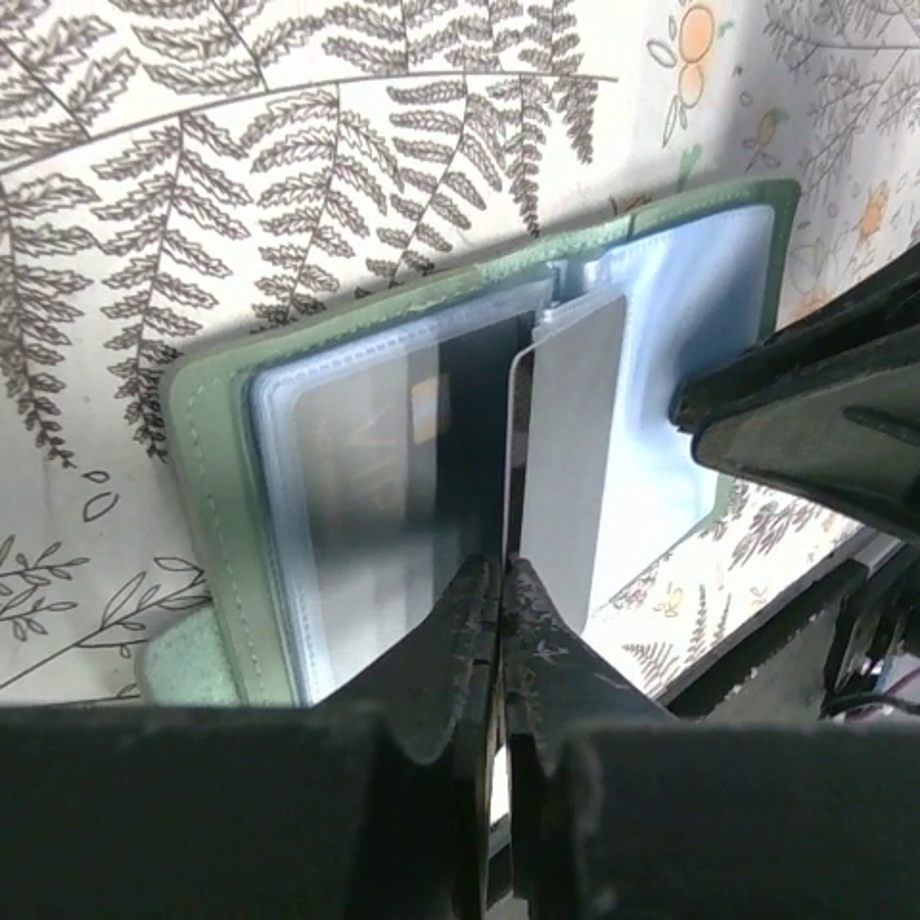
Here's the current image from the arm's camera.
Prompt: If I drag the silvery card at (579,451) straight away from the open wallet at (207,460), which way does it move in the image, left or right? Answer in JSON.
Response: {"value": "right"}

Prompt: A robot must reject the incorrect claim about distance to the camera. Which does it reject: the silvery card at (579,451) is nearer or the open wallet at (207,460) is nearer? Answer in JSON.
Response: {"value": "the silvery card is nearer"}

Prompt: Which side edge of the image does the open wallet at (207,460) manage to be nearer to than the silvery card at (579,451), right or left? Answer in JSON.
Response: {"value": "left"}

Prompt: Which statement about distance from the camera is true: the open wallet at (207,460) is nearer or the silvery card at (579,451) is nearer? Answer in JSON.
Response: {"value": "the open wallet is nearer"}

